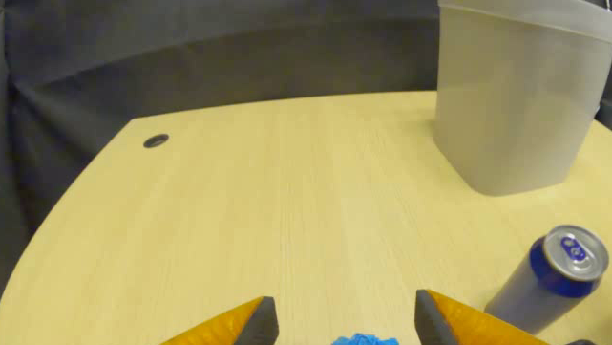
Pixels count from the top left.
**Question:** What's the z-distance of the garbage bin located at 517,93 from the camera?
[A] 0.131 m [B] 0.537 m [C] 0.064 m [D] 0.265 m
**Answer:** D

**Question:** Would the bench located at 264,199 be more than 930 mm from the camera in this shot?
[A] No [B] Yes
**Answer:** A

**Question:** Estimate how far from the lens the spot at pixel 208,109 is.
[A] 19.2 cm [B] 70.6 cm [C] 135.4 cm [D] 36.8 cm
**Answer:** B

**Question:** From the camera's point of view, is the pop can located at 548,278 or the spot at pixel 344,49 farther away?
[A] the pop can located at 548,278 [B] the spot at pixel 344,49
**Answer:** B

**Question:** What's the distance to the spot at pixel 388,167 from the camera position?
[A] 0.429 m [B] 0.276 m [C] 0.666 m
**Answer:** A

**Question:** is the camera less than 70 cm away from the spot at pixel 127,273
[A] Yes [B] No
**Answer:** A

